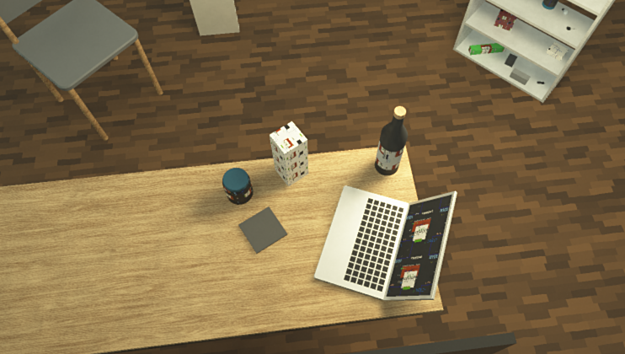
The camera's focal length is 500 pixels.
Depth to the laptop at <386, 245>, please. The distance between the lens and the laptop at <386, 245> is 1.45 metres.
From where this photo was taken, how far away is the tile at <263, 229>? As far as I can tell, the tile at <263, 229> is 1.48 metres from the camera.
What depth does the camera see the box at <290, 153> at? In camera coordinates, the box at <290, 153> has a depth of 1.38 metres.
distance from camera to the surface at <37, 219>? In this image, the depth of the surface at <37, 219> is roughly 1.51 metres.
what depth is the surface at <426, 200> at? The scene depth at the surface at <426, 200> is 1.44 metres.
